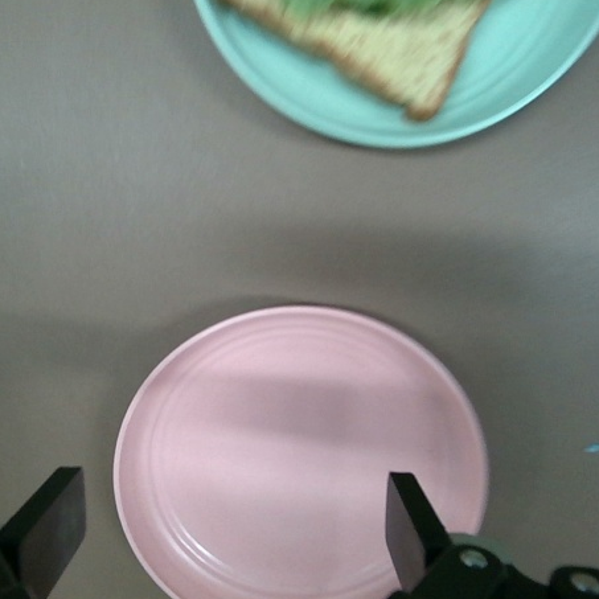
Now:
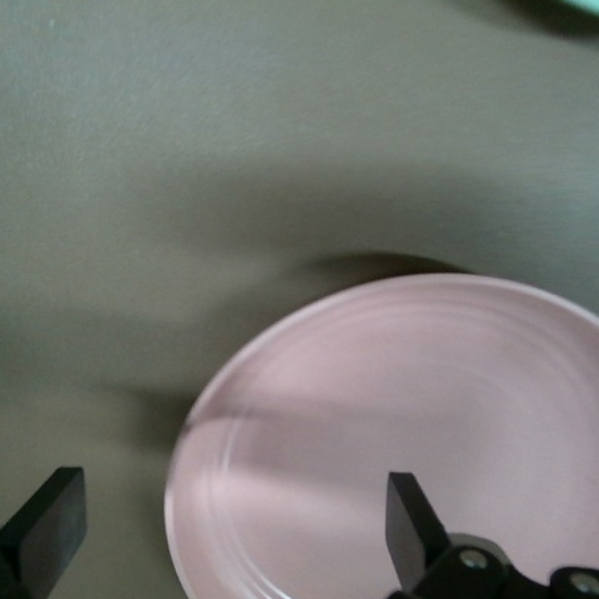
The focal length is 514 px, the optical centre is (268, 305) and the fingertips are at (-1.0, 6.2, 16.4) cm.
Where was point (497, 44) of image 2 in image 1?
[298, 155]
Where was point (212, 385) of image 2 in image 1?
[153, 375]
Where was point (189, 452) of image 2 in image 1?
[134, 428]
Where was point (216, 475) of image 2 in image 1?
[154, 445]
